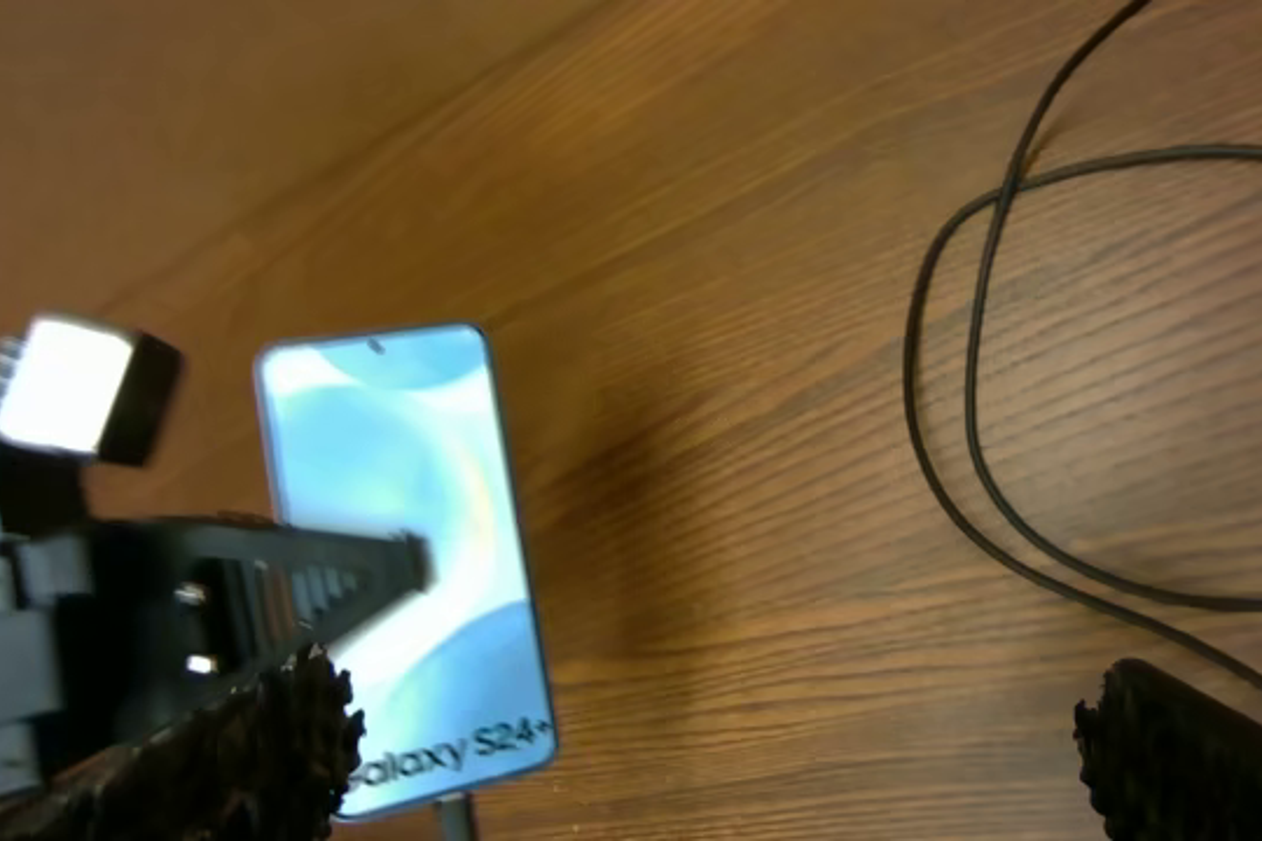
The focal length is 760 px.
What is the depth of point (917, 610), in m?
0.34
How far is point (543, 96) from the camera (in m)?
0.47
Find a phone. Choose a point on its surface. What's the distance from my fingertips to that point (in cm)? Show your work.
Where the fingertips would meet: at (732, 695), depth ≈ 9.5 cm
Phone: at (384, 447), depth ≈ 25.5 cm
Ahead = object depth − fingertip depth = 25.5 − 9.5 = 16.0 cm
Right of the fingertips ≈ -11.8 cm
Down from the fingertips ≈ -2.5 cm
Straight-line distance = √(ahead² + right² + down²) = √(16.0² + (-11.8)² + (-2.5)²) = 20.0 cm
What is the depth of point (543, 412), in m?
0.44
